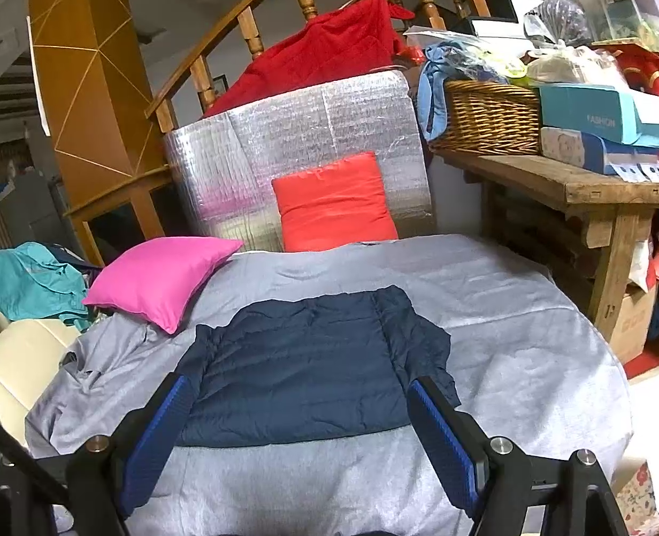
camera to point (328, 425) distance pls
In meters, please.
0.41
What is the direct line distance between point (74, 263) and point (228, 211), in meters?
0.67
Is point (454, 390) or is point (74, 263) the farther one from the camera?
point (74, 263)
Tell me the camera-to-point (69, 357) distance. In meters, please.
0.66
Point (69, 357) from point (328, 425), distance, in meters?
0.75
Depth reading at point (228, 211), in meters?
1.32
